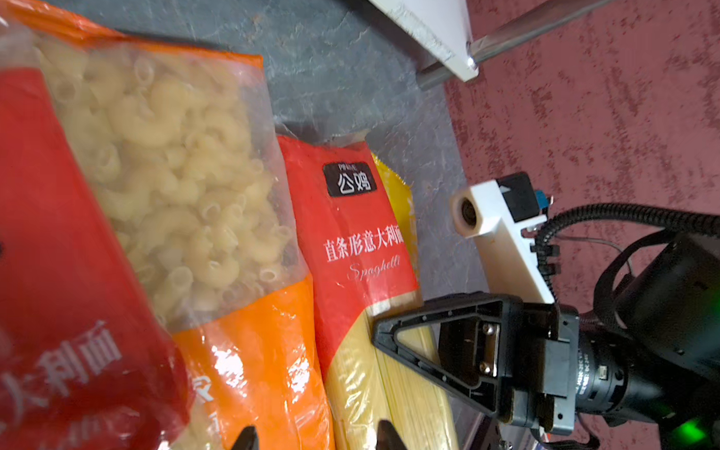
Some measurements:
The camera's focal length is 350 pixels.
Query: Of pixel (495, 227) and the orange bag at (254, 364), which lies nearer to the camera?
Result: the orange bag at (254, 364)
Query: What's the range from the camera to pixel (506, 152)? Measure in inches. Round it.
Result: roughly 23 inches
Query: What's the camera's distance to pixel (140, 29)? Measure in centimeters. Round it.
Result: roughly 18 centimeters
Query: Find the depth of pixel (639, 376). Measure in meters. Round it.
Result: roughly 0.23 meters
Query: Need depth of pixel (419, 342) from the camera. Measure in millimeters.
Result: roughly 222 millimeters
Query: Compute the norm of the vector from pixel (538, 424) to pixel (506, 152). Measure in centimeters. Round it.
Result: roughly 45 centimeters
